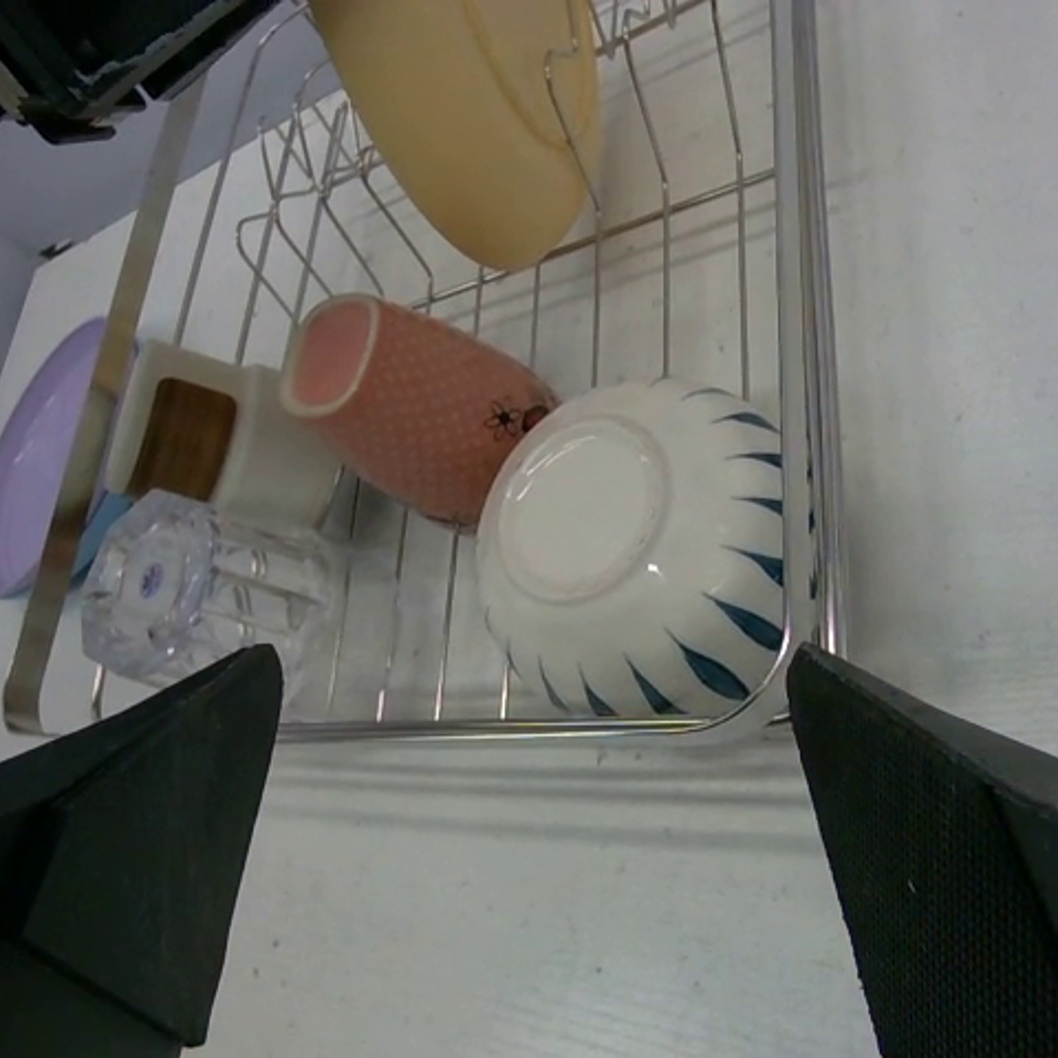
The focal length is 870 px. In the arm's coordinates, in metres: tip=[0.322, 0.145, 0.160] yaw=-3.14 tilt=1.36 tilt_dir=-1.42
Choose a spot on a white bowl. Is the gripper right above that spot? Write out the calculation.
White bowl: pixel (633, 512)
Going straight down, the gripper lands at: (820, 772)
Gap right in the image ≈ -0.014 m
Gap up in the image ≈ 0.057 m
Image right, in the arm's axes = (cos(yaw), sin(yaw)) = (cos(-3.14), sin(-3.14)) = (-1.000, -0.002)
Image up, in the arm's axes = (-sin(yaw), cos(yaw)) = (0.002, -1.000)
Move = gap right · image right + gap up · image up = -0.014 · (-1.000, -0.002) + 0.057 · (0.002, -1.000) = (0.014, -0.057) m
Target = tip + move = (0.322, 0.145) + (0.014, -0.057) = (0.336, 0.088) m
Length of the move = √(0.014² + (-0.057)²) = 0.059 m
Lined up (within 0.02 m)? 0.059 ≥ 0.02, so no
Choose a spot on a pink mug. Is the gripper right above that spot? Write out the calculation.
Pink mug: pixel (422, 406)
Going straight down, the gripper lands at: (820, 772)
Gap right in the image ≈ -0.077 m
Gap up in the image ≈ 0.106 m
Image right, in the arm's axes = (cos(yaw), sin(yaw)) = (cos(-3.14), sin(-3.14)) = (-1.000, -0.002)
Image up, in the arm's axes = (-sin(yaw), cos(yaw)) = (0.002, -1.000)
Move = gap right · image right + gap up · image up = -0.077 · (-1.000, -0.002) + 0.106 · (0.002, -1.000) = (0.077, -0.106) m
Target = tip + move = (0.322, 0.145) + (0.077, -0.106) = (0.399, 0.039) m
Length of the move = √(0.077² + (-0.106)²) = 0.131 m
Lined up (within 0.02 m)? 0.131 ≥ 0.02, so no
